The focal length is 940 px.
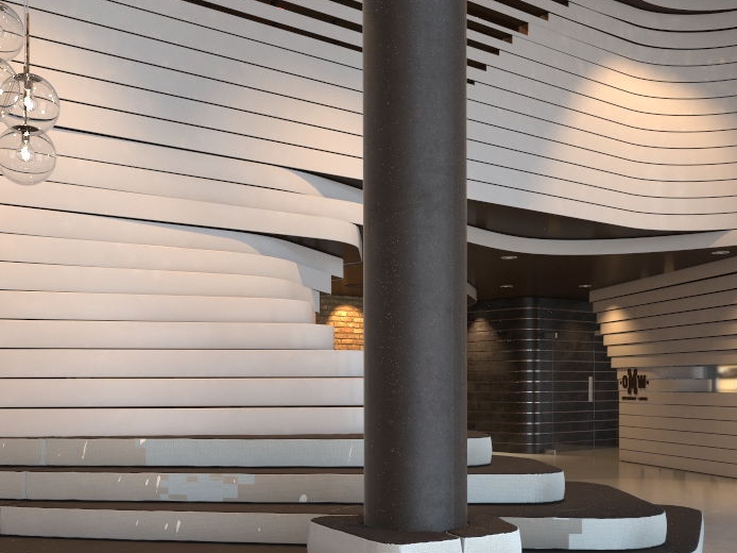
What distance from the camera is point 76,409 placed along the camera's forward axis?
5.50 meters

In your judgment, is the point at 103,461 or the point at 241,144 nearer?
the point at 103,461

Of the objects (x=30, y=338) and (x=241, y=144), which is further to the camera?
(x=241, y=144)

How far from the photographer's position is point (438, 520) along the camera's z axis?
3.17 m

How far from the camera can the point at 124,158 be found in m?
6.46

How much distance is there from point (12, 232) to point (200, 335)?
1.32 metres

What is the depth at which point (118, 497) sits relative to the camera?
5.13 meters

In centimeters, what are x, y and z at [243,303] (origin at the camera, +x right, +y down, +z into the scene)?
(-83, 18, 624)

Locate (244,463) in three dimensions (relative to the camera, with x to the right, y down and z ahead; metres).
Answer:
(-0.71, 1.07, 5.29)

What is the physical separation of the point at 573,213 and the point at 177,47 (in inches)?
179

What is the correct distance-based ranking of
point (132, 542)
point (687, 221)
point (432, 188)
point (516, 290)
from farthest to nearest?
point (516, 290)
point (687, 221)
point (132, 542)
point (432, 188)

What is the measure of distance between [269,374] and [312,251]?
7.08 feet

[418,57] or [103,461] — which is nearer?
[418,57]

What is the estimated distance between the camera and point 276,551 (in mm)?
4606

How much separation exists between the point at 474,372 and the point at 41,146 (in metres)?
14.7

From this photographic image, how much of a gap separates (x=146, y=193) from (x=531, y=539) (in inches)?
141

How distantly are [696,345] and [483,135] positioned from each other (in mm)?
5412

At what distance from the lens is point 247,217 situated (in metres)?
6.96

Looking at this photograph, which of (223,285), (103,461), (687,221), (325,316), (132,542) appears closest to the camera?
(132,542)

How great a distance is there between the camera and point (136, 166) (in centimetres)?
651

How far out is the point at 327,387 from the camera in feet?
19.1

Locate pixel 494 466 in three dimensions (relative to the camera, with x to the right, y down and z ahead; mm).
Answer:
(737, 1105, 5401)

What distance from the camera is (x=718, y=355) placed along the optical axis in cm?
1210
